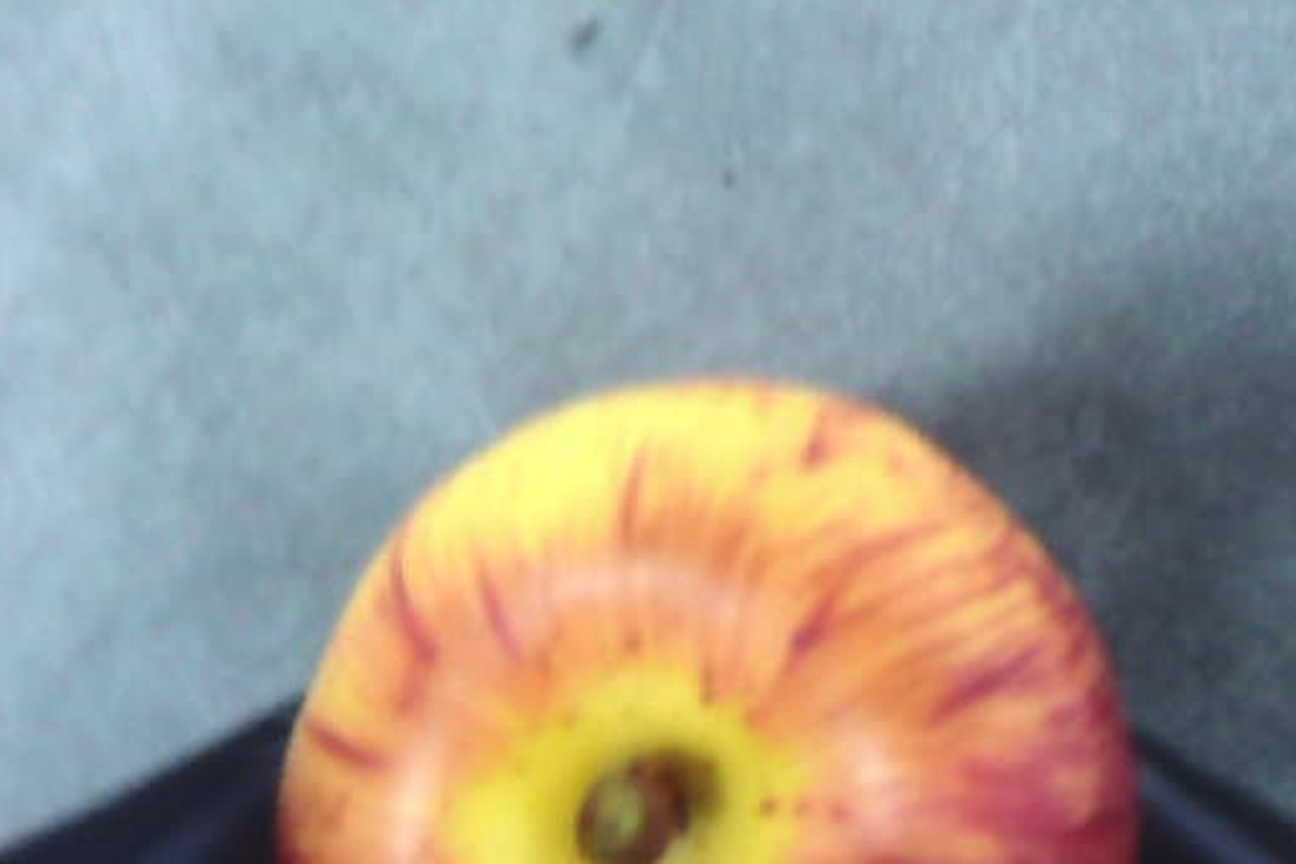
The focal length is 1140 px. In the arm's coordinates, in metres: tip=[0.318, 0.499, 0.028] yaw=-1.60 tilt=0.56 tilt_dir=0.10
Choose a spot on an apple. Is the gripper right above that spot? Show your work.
Apple: pixel (707, 702)
Going straight down, the gripper lands at: (718, 715)
Offset right in the picture ≈ 0.004 m
Offset up in the picture ≈ 0.001 m
Picture right, in the arm's axes = (cos(yaw), sin(yaw)) = (cos(-1.60), sin(-1.60)) = (-0.029, -1.000)
Picture up, in the arm's axes = (-sin(yaw), cos(yaw)) = (1.000, -0.029)
Move = offset right * picture right + offset up * picture up = 0.004 * (-0.029, -1.000) + 0.001 * (1.000, -0.029) = (0.001, -0.004) m
New position = tip + move = (0.318, 0.499) + (0.001, -0.004) = (0.319, 0.495) m
Length of the move = sqrt(0.001^2 + (-0.004)^2) = 0.004 m
Lined up (within 0.02 m)? 0.004 < 0.02, so yes
